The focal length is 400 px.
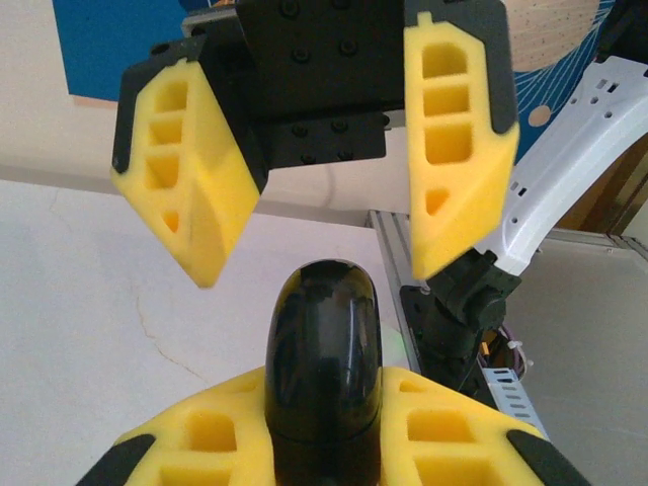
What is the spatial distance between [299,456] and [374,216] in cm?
65.7

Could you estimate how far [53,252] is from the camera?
1.615ft

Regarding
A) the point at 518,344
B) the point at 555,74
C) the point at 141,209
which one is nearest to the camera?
the point at 141,209

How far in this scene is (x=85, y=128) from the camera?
0.618 metres

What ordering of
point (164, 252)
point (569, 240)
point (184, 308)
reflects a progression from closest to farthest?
point (184, 308) → point (164, 252) → point (569, 240)

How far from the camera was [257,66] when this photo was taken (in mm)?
138

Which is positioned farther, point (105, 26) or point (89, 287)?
point (105, 26)

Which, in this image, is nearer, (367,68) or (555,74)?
(367,68)

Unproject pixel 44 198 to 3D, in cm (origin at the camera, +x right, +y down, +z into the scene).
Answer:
(-41.1, -6.4, 57.7)

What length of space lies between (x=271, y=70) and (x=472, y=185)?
0.283 feet

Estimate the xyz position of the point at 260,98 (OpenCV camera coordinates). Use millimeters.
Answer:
(-24, -54, 148)

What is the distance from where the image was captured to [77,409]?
0.341 m

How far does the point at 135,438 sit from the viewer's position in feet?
0.201

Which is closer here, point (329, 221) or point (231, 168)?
point (231, 168)

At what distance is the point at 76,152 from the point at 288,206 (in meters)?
0.354

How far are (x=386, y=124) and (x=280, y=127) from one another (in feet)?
0.136

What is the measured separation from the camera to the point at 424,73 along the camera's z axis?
0.105 meters

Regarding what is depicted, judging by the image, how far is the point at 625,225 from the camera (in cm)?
85.6

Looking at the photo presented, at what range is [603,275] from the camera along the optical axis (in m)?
0.688

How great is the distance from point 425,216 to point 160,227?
6.6 centimetres

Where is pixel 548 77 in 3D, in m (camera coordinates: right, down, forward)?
(0.346, -0.256, 0.610)

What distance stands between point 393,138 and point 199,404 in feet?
2.074

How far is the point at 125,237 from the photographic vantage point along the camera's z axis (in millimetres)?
540
